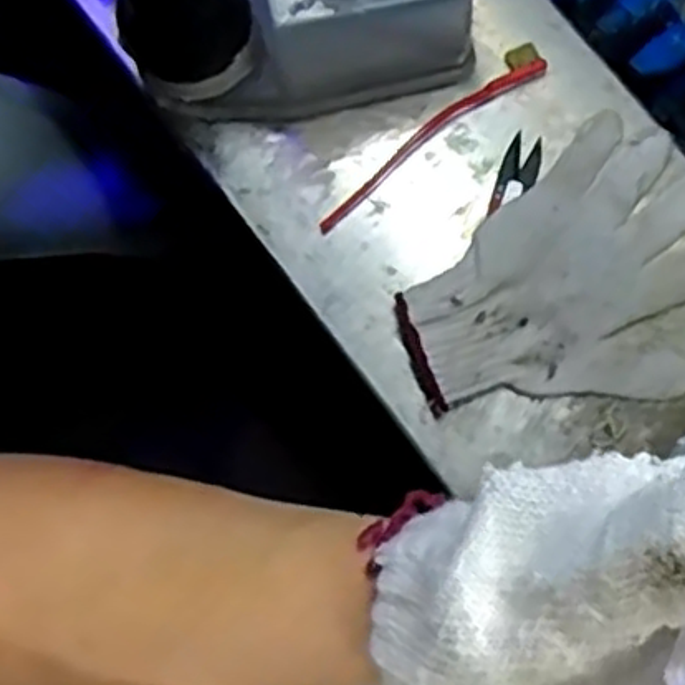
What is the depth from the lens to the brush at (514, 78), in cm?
57.7
